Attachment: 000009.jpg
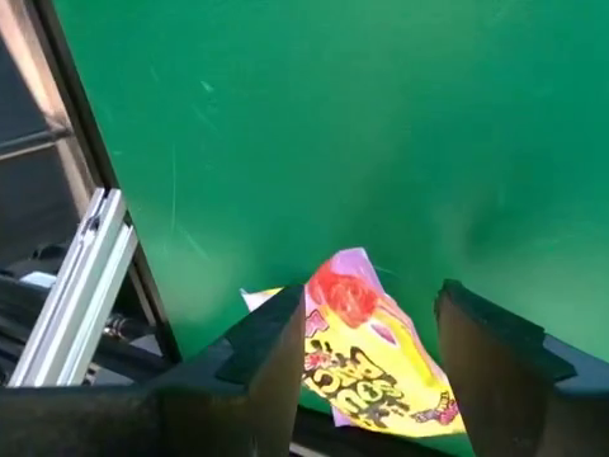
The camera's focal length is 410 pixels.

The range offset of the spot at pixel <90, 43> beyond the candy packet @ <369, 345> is 3.1 cm.
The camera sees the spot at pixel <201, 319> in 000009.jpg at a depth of 19.7 cm.
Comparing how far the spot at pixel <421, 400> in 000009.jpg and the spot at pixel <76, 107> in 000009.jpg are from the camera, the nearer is the spot at pixel <421, 400> in 000009.jpg.
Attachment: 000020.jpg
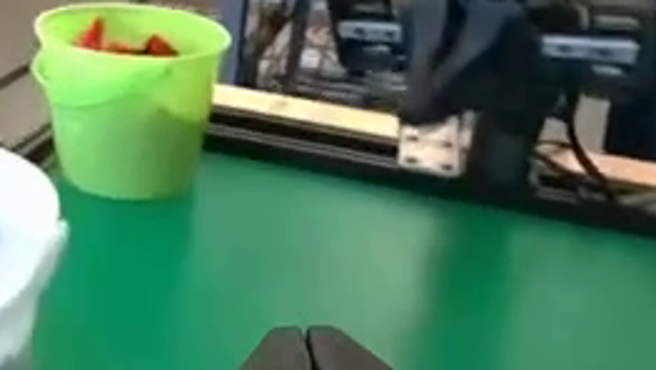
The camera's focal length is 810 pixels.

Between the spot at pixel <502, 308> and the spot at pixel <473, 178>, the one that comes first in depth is the spot at pixel <502, 308>.
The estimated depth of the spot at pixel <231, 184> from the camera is 65.3 cm.
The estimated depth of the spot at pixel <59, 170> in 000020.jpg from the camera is 62.4 cm.
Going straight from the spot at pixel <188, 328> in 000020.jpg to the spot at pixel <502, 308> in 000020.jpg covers 21.0 cm.
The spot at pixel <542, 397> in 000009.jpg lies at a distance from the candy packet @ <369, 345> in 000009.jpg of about 7.0 cm.
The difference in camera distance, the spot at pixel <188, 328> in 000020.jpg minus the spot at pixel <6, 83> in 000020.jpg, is -268.1 cm.
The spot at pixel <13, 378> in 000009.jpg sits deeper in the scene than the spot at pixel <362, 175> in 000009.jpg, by 5.9 cm.
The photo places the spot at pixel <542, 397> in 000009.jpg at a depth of 5.8 cm.
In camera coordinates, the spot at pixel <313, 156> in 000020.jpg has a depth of 69.6 cm.
